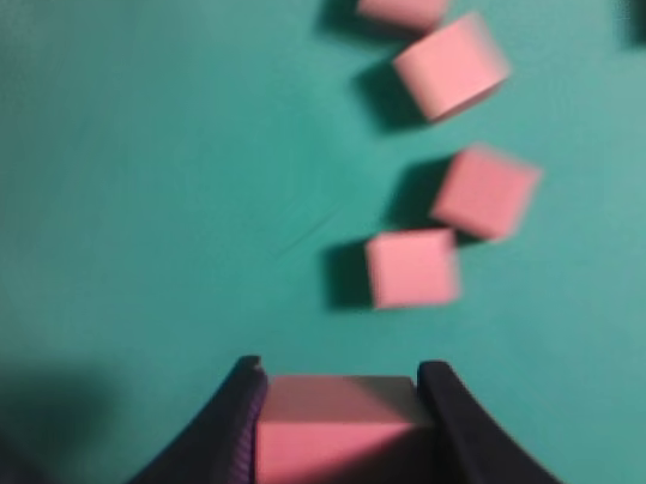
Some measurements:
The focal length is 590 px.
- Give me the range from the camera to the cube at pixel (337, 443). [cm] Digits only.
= 10
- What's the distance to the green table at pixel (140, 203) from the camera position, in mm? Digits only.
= 284
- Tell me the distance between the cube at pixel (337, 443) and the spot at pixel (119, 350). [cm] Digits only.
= 22
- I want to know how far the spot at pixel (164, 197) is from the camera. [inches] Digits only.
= 11
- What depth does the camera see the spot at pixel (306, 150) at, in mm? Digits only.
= 269
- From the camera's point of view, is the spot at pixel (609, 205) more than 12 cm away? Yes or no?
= yes
